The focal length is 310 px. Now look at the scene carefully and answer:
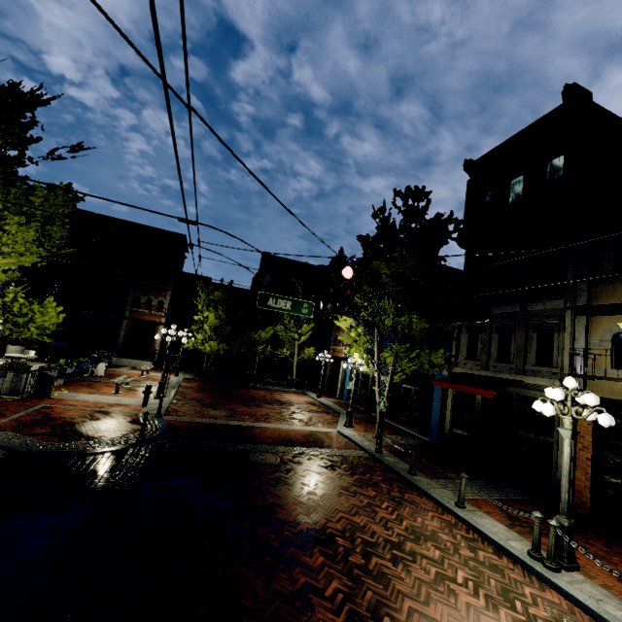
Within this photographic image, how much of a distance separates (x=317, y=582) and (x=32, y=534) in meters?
4.59

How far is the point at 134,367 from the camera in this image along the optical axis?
82.3 ft

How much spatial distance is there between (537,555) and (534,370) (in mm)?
6952

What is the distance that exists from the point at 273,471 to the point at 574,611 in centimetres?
662

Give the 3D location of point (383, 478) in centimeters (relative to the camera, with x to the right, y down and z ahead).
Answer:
(226, 523, 970)

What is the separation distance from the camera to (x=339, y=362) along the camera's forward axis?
27938 mm

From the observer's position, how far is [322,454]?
1111 cm

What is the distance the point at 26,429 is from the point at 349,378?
19.1 meters

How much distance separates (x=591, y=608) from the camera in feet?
16.5

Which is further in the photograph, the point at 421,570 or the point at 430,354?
the point at 430,354

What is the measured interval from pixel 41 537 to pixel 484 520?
903 centimetres

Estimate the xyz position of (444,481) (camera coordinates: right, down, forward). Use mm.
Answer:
(4243, 5416, 9875)

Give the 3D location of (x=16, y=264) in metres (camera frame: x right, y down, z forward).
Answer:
(-8.54, -1.34, 9.00)

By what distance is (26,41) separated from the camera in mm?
79625

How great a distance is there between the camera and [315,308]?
37.2 metres

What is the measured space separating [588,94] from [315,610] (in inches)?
689

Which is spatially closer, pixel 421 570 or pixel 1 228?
pixel 421 570

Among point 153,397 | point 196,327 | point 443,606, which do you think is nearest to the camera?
point 443,606

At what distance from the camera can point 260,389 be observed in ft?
81.8

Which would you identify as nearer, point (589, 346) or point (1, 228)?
point (1, 228)

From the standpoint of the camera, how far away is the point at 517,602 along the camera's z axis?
16.8 ft

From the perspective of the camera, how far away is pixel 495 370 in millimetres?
12984

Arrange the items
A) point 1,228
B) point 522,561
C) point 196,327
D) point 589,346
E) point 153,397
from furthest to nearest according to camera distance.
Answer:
point 196,327
point 153,397
point 589,346
point 1,228
point 522,561
